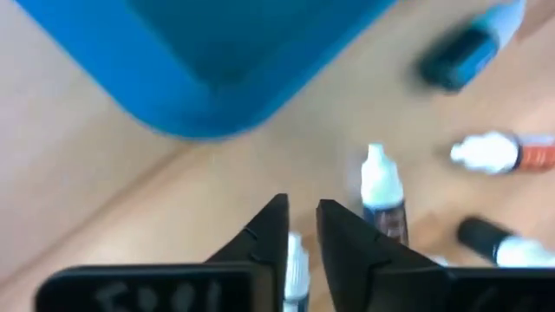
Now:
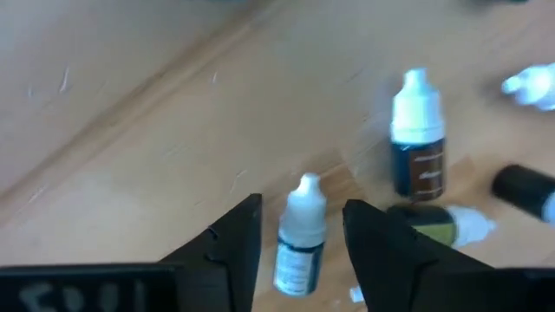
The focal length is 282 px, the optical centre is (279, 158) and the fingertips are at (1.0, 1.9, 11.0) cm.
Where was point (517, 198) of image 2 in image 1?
[476, 245]
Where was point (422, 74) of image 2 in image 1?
[381, 150]
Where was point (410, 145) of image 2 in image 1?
[376, 206]
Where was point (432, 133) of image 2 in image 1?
[393, 196]
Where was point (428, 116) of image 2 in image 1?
[389, 182]
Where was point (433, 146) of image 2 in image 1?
[395, 206]
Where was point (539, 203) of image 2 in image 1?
[493, 249]
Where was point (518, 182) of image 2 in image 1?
[475, 233]
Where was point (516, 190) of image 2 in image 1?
[475, 239]
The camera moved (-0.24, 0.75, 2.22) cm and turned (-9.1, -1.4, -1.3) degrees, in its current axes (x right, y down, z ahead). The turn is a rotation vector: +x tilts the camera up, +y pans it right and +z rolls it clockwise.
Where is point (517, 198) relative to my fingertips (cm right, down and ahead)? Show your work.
Match in image 1: (476, 245)
Lens distortion: small
Corrected for the turn = (476, 245) rotated by (9.1, 1.4, 1.3) degrees = (477, 203)
Disparity in x = 477 - 517 = -40 px
Pixels from centre = 477 - 279 = 198 px
Depth = (focal length × move right - pixels from centre × move ahead) / disparity = (282 × (-0.24) - 198 × 2.22) / (-40) = (-67.68 - 439.56) / (-40) = -507.24 / (-40) = 12.7 cm
Right of the camera ≈ 10.9 cm
Down from the camera ≈ 1.8 cm
From the fingertips = (right, down, depth) - fingertips = (10.9, 1.8, 12.7) - (1.0, 1.9, 11.0) = (9.9, -0.1, 1.7) cm
Between the fingers? no
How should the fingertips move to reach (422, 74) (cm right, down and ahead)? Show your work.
Match in image 1: (381, 150)
Lens distortion: small
Corrected for the turn = (381, 150) rotated by (9.1, 1.4, 1.3) degrees = (391, 107)
Disparity in y = 107 - 74 = 33 px
Pixels from centre = 107 - 158 = -51 px
Depth = (focal length × move down - pixels from centre × move ahead) / disparity = (282 × 0.75 - (-51) × 2.22) / 33 = (211.5 - (-113.22)) / 33 = 324.72 / 33 = 9.8 cm
Right of the camera = (x - centre x) × depth / focal length = (422 - 279) × 9.8 / 282 = 5.0 cm
Down from the camera = (y - centre y) × depth / focal length = (74 - 158) × 9.8 / 282 = -2.9 cm
From the fingertips = (right, down, depth) - fingertips = (5.0, -2.9, 9.8) - (1.0, 1.9, 11.0) = (4.0, -4.8, -1.2) cm
Between the fingers? no
